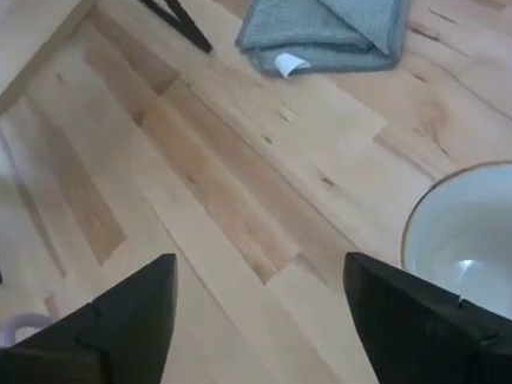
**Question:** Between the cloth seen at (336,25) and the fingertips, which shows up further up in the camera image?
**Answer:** the cloth seen at (336,25)

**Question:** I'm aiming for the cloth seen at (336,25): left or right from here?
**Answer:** right

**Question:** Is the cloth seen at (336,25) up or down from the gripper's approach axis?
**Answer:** up

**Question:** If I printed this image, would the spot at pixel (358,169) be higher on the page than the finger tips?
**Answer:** yes

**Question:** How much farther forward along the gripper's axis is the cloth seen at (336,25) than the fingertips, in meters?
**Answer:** 0.306 m

